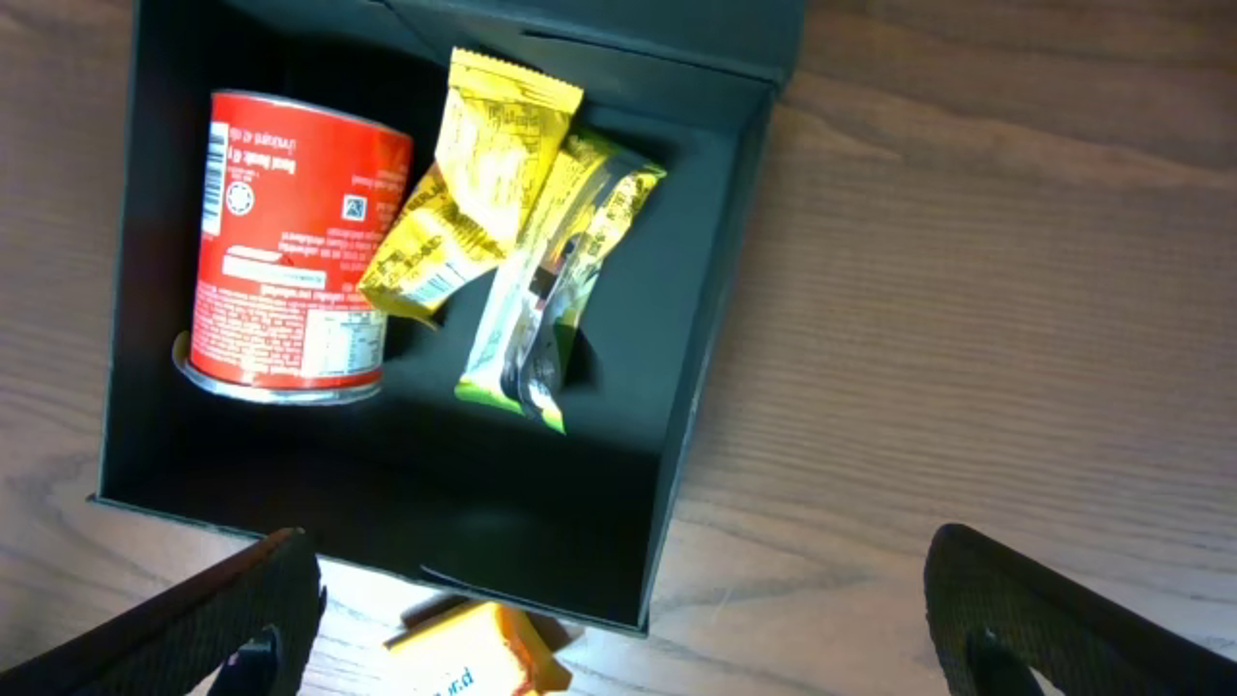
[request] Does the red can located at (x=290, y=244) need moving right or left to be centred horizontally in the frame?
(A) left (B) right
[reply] B
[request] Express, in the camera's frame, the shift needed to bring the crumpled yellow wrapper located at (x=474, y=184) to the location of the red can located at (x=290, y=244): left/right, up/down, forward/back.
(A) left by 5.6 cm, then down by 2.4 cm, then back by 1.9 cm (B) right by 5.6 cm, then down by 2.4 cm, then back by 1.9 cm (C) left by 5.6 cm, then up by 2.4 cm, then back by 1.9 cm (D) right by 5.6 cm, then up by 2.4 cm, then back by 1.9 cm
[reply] A
